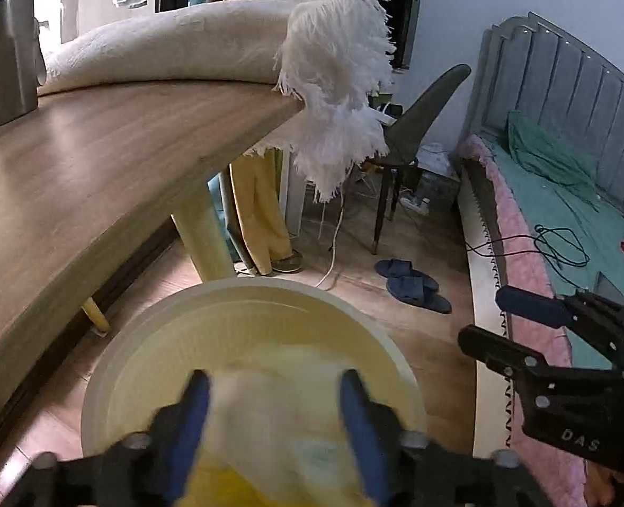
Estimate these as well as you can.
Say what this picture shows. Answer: A gripper is held over a round yellow bin beside a wooden table in a bedroom, with a bed and a second gripper on the right.
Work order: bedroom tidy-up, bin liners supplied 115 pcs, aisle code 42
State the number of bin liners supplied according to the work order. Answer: 115 pcs
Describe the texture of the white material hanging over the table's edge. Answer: Fluffy and shaggy, with long strands
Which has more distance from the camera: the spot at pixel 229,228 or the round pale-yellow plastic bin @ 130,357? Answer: spot at pixel 229,228
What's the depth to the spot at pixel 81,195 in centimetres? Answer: 10
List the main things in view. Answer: A wooden table, a fluffy white item, a round yellow bin, a chair, slippers, a bed, a black cable and gripper parts are in view.
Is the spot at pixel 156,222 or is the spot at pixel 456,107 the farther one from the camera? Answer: spot at pixel 456,107
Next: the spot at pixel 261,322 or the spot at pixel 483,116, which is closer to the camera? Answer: spot at pixel 261,322
